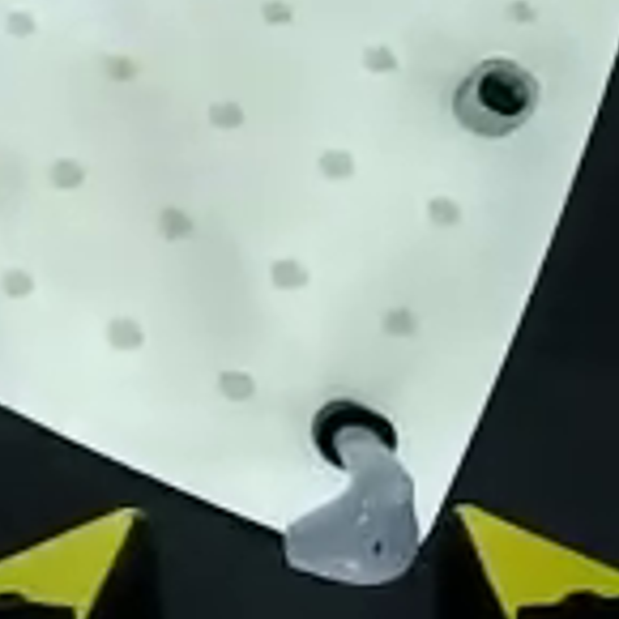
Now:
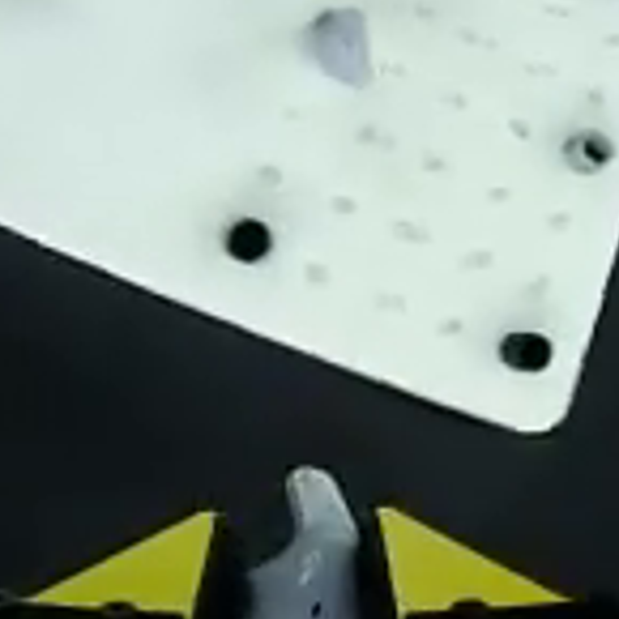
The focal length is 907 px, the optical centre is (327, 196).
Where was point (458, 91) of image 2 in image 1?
[279, 0]
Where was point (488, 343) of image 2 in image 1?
[304, 407]
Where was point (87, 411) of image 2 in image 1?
out of view
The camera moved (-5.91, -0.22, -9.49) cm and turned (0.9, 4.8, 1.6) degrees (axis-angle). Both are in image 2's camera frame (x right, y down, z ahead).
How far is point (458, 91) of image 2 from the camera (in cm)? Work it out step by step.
Match in image 1: (279, 0)
Lens distortion: small
Corrected for the turn = (279, 0) rotated by (-0.9, -4.8, -1.6) degrees = (197, 16)
Shift in x = 197 - 458 = -261 px
Pixels from centre = 197 - 327 = -130 px
Depth = (focal length × move right - pixels from centre × move ahead) / shift = (907 × (-5.91) - (-130) × (-9.49)) / (-261) = (-5360.37 - 1233.7) / (-261) = -6594.07 / (-261) = 25.3 cm
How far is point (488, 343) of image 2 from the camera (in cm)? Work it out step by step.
Match in image 1: (304, 407)
Lens distortion: small
Corrected for the turn = (304, 407) rotated by (-0.9, -4.8, -1.6) degrees = (234, 425)
Shift in x = 234 - 488 = -254 px
Pixels from centre = 234 - 327 = -93 px
Depth = (focal length × move right - pixels from centre × move ahead) / shift = (907 × (-5.91) - (-93) × (-9.49)) / (-254) = (-5360.37 - 882.57) / (-254) = -6242.94 / (-254) = 24.6 cm
